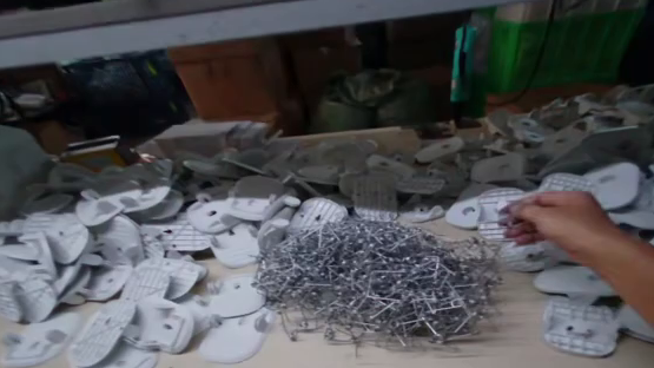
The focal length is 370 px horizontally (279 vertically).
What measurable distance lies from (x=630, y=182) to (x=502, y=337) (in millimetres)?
385

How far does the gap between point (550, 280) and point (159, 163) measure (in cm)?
77.8

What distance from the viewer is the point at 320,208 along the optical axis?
26.72 inches

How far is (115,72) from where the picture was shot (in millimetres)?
3835

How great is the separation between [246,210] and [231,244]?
0.274 ft

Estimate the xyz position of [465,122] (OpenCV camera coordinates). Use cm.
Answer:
(40.0, -21.7, 118.1)

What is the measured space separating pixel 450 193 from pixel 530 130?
359 millimetres

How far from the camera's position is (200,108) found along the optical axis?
9.426 feet

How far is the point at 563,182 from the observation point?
1.995 ft

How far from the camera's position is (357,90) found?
2.58 metres

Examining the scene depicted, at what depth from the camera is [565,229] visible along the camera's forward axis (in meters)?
0.37

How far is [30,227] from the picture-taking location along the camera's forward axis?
2.238ft

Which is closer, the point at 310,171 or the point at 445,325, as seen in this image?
the point at 445,325

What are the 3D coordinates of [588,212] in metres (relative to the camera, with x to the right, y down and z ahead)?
(0.271, 0.037, 0.381)

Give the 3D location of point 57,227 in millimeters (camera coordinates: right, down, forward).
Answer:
(-454, 102, 660)

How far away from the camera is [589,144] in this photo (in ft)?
2.37

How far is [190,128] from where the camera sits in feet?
3.90

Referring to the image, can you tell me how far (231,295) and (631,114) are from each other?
96.7 cm

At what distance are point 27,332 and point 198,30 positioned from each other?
593 mm
